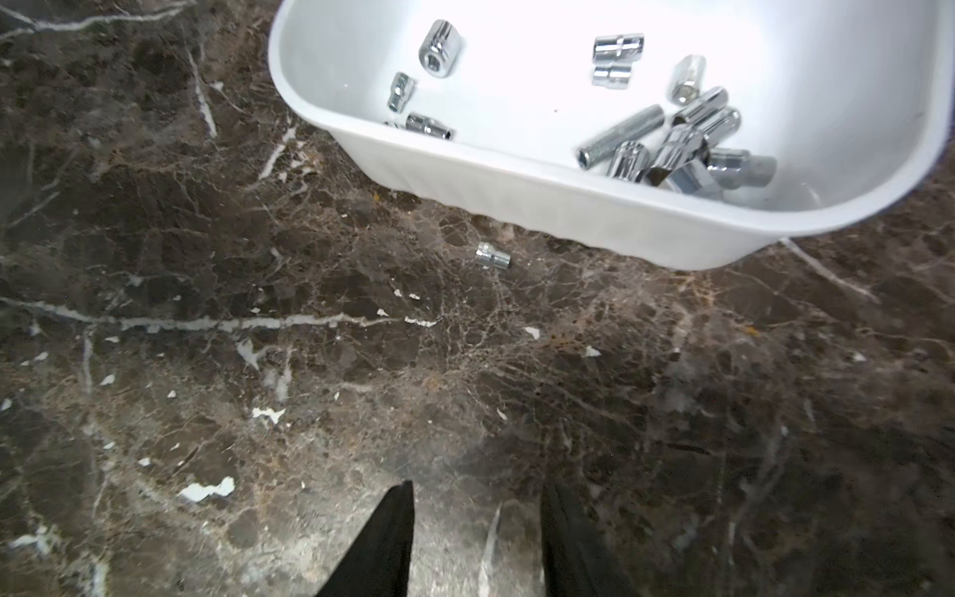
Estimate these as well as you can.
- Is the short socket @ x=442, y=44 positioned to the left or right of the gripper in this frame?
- I'm going with left.
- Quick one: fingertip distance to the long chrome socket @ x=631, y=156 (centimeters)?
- roughly 16.1 cm
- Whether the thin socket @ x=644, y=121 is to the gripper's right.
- yep
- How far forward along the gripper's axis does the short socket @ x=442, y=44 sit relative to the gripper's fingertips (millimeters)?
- Around 183 mm forward.
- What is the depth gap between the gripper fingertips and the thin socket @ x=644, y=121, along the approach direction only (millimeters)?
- Looks like 132 mm.
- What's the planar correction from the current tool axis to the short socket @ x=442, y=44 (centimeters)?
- Shift 2.0 cm left and 12.9 cm up.
